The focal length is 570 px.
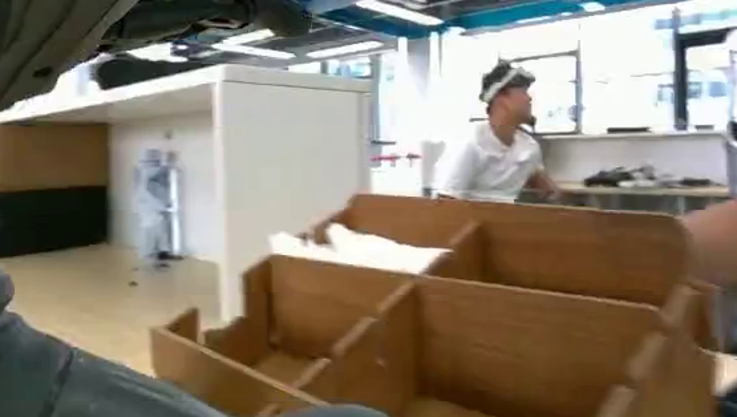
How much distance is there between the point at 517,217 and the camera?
0.258 meters

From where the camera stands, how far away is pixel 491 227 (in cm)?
26.8

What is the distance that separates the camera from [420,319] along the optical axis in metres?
0.242

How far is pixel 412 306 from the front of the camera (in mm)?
239
